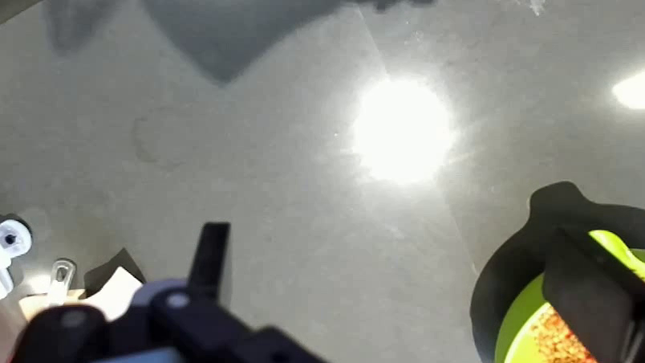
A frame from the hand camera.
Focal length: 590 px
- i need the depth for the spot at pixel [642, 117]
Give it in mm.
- 463 mm
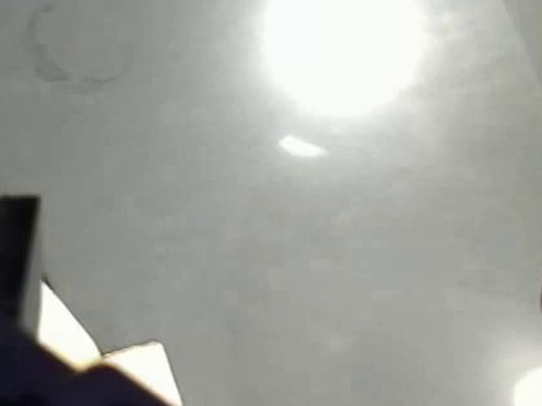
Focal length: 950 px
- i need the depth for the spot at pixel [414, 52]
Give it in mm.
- 477 mm
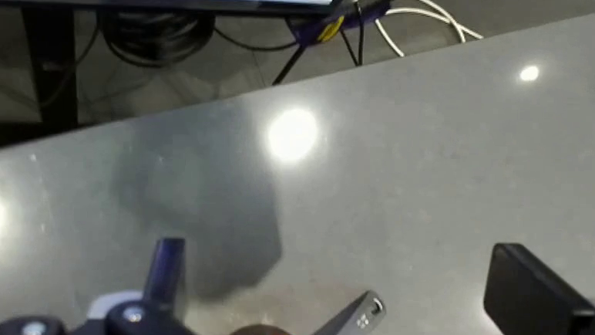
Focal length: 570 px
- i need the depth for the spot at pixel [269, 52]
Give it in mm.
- 1432 mm
